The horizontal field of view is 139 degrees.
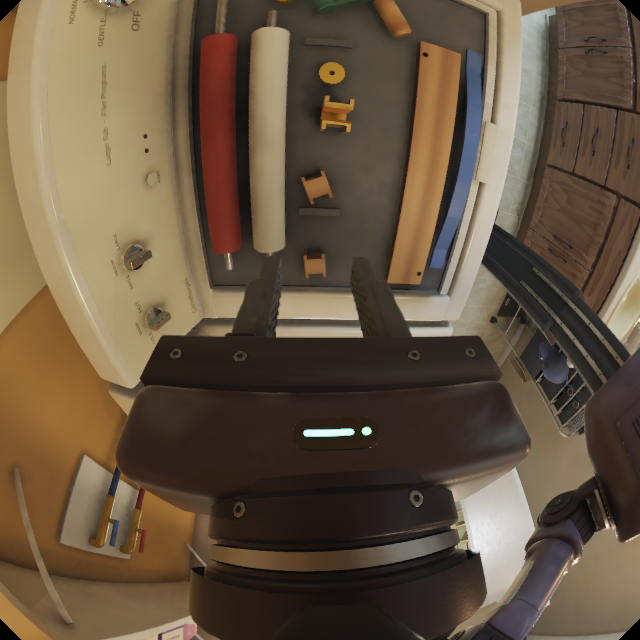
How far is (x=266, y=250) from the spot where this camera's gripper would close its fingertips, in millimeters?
198

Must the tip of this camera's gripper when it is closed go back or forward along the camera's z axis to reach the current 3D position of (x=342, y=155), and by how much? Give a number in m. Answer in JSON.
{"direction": "forward", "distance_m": 0.136}

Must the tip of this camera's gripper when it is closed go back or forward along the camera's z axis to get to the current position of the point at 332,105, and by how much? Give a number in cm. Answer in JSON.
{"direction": "forward", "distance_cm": 4.5}

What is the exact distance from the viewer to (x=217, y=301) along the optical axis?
0.45 m

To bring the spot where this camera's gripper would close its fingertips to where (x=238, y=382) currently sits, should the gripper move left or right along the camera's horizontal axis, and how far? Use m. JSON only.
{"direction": "left", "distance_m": 0.019}

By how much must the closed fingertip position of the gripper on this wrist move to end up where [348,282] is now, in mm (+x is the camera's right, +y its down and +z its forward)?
(48, -30, 262)

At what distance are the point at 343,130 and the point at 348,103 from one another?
0.113 ft

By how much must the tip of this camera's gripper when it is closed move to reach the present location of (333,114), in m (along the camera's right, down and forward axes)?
(0.018, -0.217, 0.090)

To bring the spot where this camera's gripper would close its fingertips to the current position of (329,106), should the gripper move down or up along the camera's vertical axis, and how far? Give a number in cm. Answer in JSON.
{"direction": "up", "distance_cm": 18.7}

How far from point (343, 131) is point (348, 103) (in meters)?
0.04

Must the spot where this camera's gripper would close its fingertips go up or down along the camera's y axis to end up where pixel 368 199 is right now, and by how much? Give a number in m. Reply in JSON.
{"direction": "up", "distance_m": 0.137}

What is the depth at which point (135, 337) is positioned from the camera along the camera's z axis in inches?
12.37

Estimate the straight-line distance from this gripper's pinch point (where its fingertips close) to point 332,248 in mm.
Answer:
237

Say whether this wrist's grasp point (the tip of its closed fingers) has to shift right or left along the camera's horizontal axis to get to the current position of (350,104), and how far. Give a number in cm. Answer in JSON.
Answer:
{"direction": "right", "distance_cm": 3.3}

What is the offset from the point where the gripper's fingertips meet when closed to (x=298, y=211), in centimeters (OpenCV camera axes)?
(-2.7, -11.8, 17.9)

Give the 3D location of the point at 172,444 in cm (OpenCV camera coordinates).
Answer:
(-3.3, 2.8, 4.8)

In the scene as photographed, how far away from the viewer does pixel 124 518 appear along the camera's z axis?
0.41 m

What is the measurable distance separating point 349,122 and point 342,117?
0.177 feet

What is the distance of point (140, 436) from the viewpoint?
0.05 meters

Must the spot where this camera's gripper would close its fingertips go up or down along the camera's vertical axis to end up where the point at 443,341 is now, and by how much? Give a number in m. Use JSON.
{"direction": "down", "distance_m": 0.038}
